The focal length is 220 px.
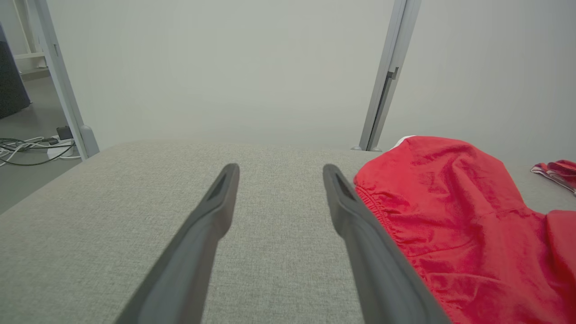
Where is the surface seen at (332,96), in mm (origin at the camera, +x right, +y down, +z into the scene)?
(140, -180, 687)

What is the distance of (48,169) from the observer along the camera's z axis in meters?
1.008

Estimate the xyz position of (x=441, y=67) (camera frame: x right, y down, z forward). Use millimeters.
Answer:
(450, -252, 633)

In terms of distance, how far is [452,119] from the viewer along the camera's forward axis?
705mm

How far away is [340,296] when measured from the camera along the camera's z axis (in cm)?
18.7

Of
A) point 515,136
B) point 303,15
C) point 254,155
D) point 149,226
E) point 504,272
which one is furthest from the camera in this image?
point 515,136

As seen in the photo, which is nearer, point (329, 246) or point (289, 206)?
point (329, 246)

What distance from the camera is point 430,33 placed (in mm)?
593

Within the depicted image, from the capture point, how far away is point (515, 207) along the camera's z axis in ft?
0.820

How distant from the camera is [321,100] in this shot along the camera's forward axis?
0.694m

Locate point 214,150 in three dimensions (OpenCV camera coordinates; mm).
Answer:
(-136, -7, 415)

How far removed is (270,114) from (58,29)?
0.693 m

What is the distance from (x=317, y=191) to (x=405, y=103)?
0.546m

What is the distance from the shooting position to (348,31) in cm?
59.9

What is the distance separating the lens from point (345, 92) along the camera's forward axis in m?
0.679

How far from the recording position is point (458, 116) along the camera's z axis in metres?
0.699

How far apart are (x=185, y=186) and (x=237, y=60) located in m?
0.472

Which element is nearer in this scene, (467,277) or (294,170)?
(467,277)

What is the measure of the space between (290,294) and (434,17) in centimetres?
73.1

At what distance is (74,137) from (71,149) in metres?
0.393

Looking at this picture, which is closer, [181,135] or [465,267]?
[465,267]

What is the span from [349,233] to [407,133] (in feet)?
2.499

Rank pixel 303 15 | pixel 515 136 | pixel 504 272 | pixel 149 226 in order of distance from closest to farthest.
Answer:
pixel 504 272 → pixel 149 226 → pixel 303 15 → pixel 515 136
